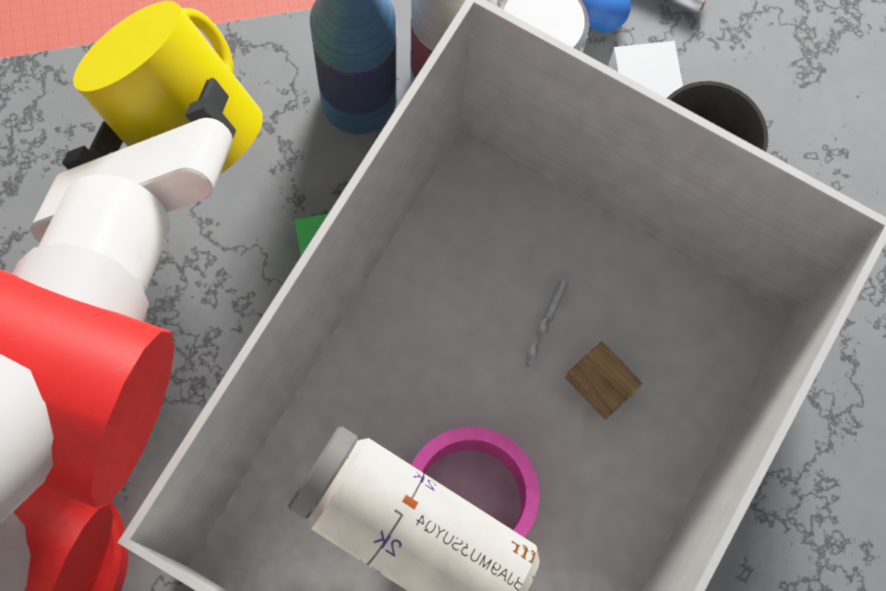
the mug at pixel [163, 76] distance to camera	34.3 inches
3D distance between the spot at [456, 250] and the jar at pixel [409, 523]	11.2 inches
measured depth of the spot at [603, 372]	39.5 inches
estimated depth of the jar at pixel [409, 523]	32.5 inches
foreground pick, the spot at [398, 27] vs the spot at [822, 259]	the spot at [822, 259]
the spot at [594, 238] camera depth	41.7 inches
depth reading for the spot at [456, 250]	41.4 inches
